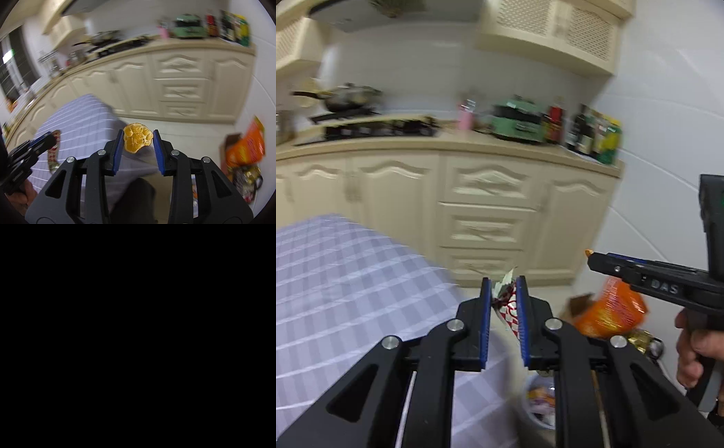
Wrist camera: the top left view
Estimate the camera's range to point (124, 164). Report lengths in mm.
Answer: Its depth is about 237 mm.
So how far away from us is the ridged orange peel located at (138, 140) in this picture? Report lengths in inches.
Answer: It's about 4.7 in away.
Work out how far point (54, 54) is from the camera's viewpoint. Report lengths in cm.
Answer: 136.5 cm, roughly.
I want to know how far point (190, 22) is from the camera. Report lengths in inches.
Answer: Depth: 19.8 in.
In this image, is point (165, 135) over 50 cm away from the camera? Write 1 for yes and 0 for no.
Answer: 1
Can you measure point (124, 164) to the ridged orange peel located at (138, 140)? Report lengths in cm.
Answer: My estimate is 16.2 cm.
